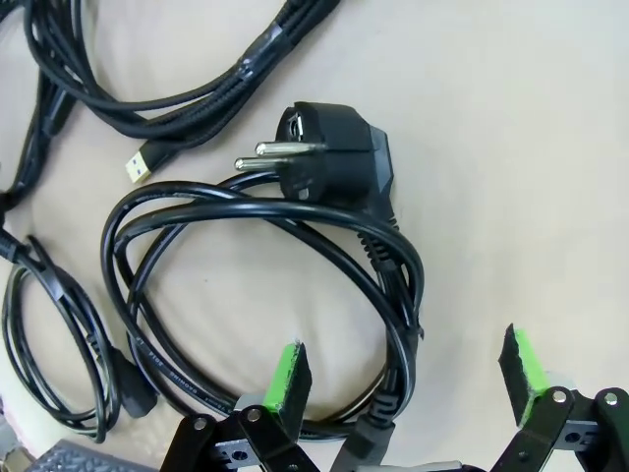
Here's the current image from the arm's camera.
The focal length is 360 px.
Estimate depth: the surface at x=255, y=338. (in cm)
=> roughly 17.6 cm
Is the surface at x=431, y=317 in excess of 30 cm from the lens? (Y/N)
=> N
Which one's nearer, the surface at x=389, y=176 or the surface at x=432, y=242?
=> the surface at x=389, y=176
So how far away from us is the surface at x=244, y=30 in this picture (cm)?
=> roughly 13.8 cm
